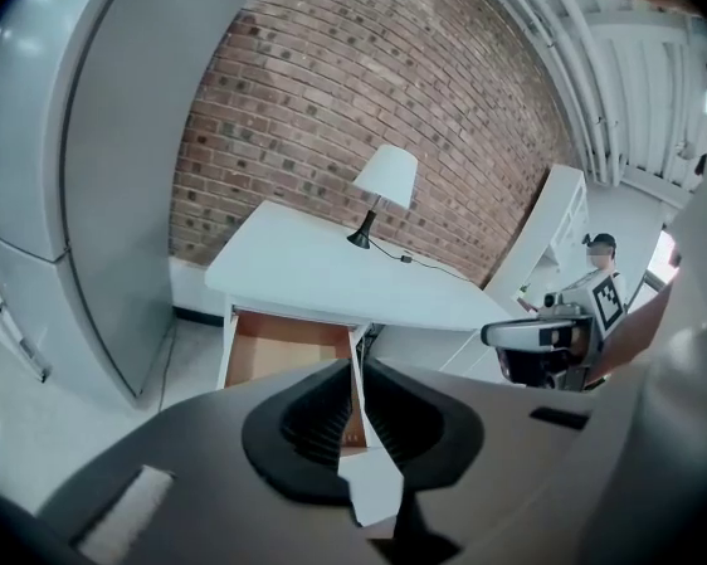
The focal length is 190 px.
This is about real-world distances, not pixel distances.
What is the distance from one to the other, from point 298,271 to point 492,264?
1.723 meters

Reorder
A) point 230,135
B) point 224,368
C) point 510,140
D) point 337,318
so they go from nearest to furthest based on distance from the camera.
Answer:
point 224,368
point 337,318
point 230,135
point 510,140

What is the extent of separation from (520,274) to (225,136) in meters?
2.019

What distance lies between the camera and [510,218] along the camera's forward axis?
3.963 ft

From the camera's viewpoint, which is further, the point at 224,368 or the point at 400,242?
the point at 400,242

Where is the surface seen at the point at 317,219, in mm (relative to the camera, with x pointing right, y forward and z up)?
(-156, 790, 272)

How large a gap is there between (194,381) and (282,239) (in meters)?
0.763

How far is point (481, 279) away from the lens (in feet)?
4.977

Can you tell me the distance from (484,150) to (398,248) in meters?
0.809

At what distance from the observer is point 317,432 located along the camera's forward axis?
2.89 inches

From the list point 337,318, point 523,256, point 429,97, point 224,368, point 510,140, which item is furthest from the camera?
point 523,256

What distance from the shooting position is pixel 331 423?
0.279ft

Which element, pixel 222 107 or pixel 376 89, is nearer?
pixel 222 107

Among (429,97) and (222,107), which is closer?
(222,107)

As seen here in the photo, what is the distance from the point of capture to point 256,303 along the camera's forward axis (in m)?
0.351

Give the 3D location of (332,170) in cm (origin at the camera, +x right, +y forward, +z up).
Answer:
(-8.9, 72.5, 47.4)

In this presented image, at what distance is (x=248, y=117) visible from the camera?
51.4cm

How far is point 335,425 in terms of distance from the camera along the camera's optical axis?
8.8cm

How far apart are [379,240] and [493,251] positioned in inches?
44.00

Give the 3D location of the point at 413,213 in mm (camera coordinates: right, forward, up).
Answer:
(320, 950, 367)

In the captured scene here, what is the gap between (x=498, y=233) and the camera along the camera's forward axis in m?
1.260

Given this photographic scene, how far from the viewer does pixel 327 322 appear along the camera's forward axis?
0.448 metres

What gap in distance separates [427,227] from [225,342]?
106.4 centimetres
